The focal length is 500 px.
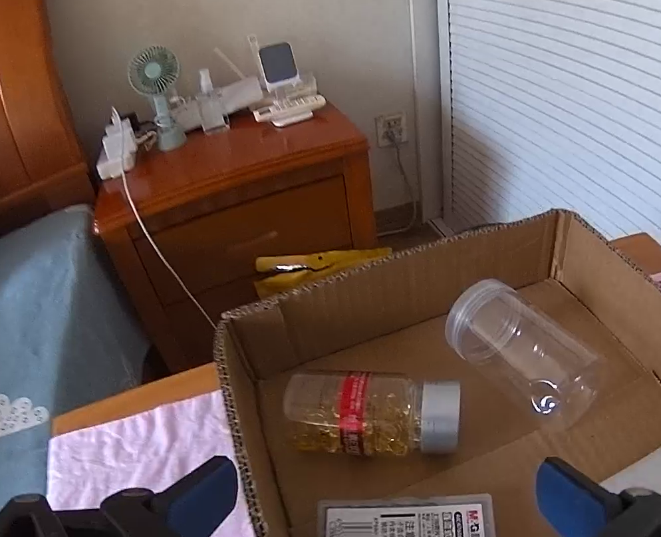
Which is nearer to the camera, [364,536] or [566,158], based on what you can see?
[364,536]

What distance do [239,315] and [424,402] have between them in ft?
0.392

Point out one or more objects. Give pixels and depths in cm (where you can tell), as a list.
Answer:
- wooden nightstand [234, 191]: 78.1 cm
- clear empty jar [525, 361]
- silver cap [441, 417]: 23.0 cm

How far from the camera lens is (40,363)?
0.528 meters

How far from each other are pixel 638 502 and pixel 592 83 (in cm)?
77.2

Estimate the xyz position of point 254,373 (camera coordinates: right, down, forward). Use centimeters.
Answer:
(-4.9, 6.6, 31.1)

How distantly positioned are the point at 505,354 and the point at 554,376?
0.113 ft

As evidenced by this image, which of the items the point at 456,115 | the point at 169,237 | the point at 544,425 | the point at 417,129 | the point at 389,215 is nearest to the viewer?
the point at 544,425

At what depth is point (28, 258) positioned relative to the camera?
72.7 centimetres

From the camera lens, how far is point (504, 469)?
234 millimetres

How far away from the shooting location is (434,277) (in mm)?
319

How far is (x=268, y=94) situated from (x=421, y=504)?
89.3 cm

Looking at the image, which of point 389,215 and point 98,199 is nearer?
point 98,199

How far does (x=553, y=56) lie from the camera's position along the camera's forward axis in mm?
742

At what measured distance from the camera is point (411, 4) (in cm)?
105.7

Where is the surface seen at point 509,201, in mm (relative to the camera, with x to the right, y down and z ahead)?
(392, -157, 1046)

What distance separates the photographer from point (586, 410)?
9.77 inches

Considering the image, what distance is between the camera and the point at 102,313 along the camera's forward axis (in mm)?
710
